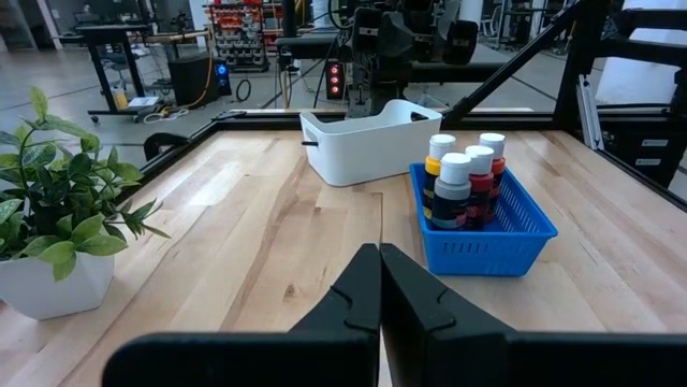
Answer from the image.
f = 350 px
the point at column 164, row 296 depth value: 31.9 centimeters
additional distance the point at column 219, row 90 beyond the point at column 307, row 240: 452.0 centimeters
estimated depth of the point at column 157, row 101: 441.8 centimeters
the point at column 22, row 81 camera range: 476.0 centimeters
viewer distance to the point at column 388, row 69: 65.9 centimeters
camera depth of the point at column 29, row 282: 26.5 centimeters
